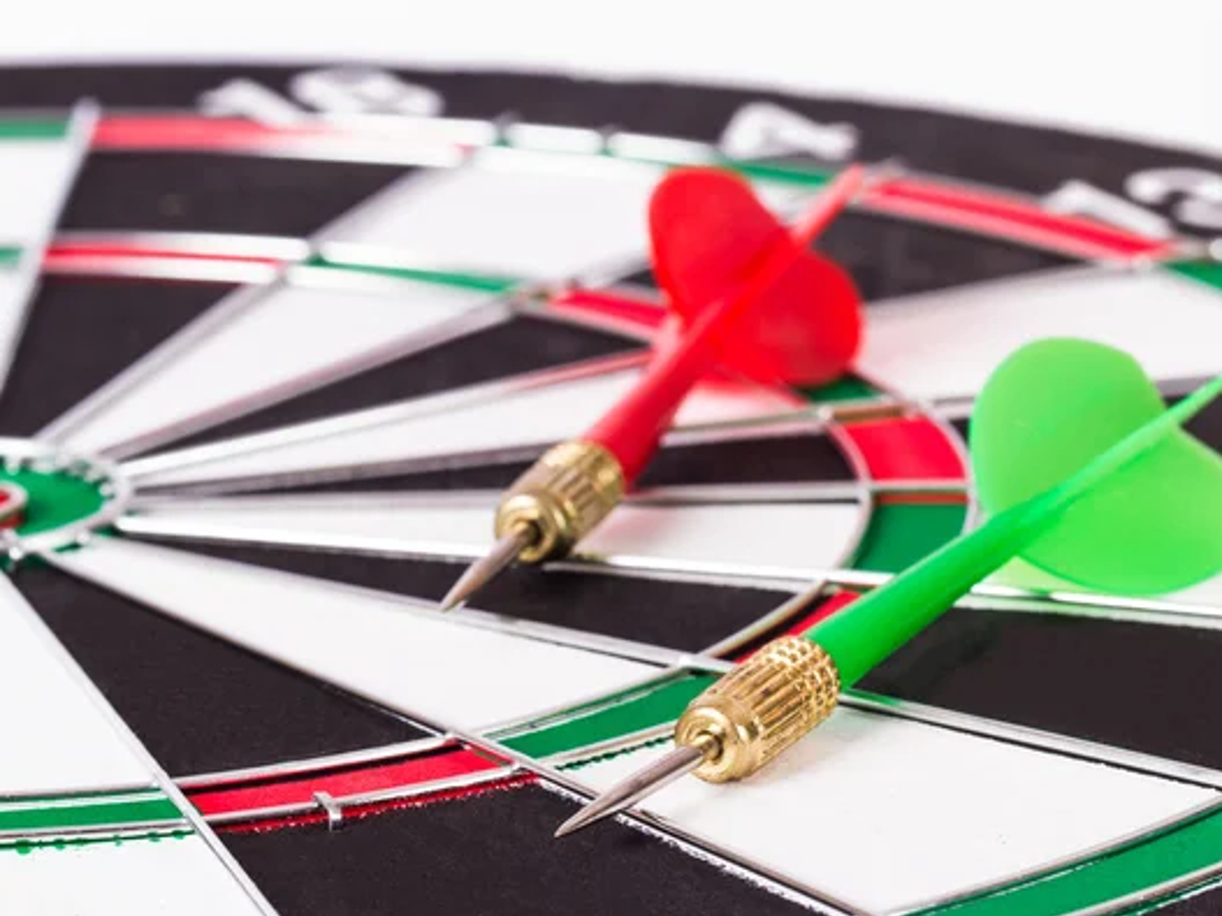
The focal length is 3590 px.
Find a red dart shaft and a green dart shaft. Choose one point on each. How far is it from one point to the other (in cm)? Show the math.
Red dart shaft: at (701, 344), depth: about 42.7 cm
Green dart shaft: at (979, 553), depth: about 37.3 cm
Offset in the image plane: about 3.7 cm
Depth offset = 42.7 - 37.3 = 5.4 cm
Total distance = sqrt(offset in the image plane^2 + depth offset^2) = sqrt(3.7^2 + 5.4^2) = 6.5 cm
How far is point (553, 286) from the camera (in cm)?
48.3
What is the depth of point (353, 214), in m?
0.51
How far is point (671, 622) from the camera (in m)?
0.38
